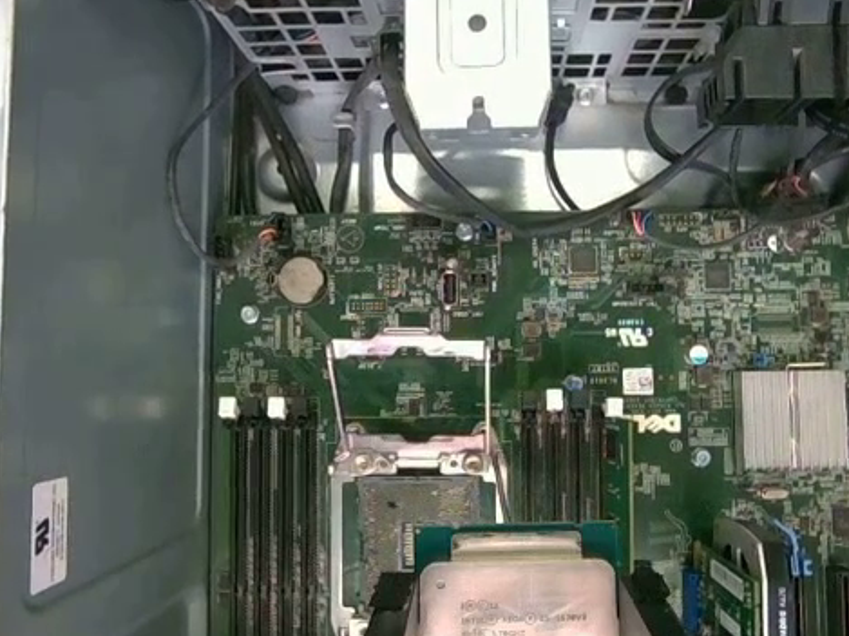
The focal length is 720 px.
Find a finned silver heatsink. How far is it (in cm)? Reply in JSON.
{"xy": [793, 412], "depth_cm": 30.0}
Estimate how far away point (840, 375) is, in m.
0.301
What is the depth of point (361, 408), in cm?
31.1
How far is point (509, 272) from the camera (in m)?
0.314
